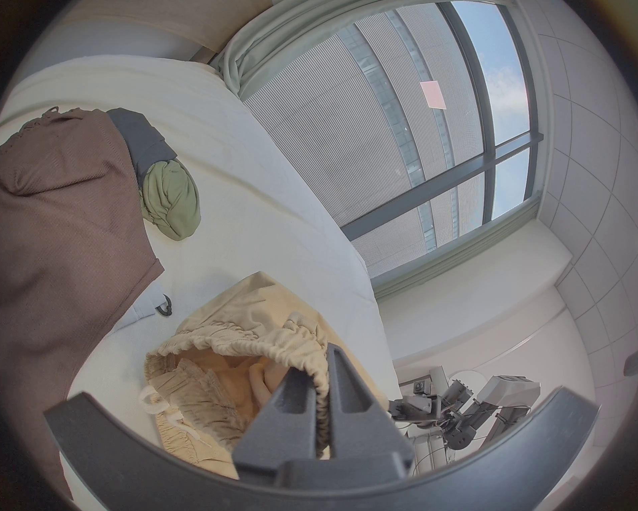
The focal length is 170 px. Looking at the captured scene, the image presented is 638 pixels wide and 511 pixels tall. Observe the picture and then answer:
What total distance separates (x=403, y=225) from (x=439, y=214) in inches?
15.76

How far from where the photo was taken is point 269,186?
56.7 cm

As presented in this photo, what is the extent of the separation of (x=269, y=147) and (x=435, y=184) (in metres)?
1.34

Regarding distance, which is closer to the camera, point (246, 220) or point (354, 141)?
point (246, 220)

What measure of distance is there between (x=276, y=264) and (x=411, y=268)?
5.585 feet

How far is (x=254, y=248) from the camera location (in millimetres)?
369

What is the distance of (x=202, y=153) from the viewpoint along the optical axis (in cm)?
32.1

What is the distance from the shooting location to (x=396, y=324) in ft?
6.13

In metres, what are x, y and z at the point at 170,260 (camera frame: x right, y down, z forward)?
(-0.207, 0.007, 0.195)

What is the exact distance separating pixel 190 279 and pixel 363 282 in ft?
3.79

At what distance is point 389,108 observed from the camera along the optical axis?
0.89 metres

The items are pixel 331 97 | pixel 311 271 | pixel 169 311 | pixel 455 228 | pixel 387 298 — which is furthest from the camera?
pixel 387 298

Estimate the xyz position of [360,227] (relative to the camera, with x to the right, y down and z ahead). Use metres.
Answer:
(0.364, -0.242, 1.481)

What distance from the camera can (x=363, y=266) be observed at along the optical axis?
1.54m

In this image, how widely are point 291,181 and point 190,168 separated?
0.58 metres

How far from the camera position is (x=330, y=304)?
581 mm

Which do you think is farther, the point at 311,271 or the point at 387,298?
the point at 387,298

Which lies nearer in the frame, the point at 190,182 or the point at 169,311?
the point at 169,311

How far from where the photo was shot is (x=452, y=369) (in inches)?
64.57

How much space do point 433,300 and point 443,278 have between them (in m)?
0.30

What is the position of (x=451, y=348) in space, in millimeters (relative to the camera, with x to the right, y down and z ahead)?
(1721, 1204, 1747)

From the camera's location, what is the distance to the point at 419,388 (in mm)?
279

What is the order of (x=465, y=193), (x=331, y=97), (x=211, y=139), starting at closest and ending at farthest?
(x=211, y=139)
(x=331, y=97)
(x=465, y=193)
